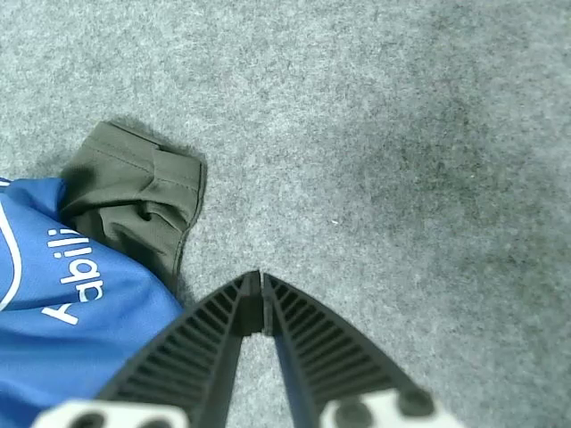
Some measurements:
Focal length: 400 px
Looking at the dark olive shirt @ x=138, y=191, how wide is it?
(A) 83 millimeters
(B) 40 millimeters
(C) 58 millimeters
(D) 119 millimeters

A

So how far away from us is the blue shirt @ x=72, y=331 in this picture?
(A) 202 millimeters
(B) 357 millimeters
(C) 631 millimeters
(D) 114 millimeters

A

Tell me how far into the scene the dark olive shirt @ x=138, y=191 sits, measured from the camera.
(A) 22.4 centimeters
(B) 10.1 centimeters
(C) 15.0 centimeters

A

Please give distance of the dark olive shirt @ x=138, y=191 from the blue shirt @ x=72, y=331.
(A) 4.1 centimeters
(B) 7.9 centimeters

B

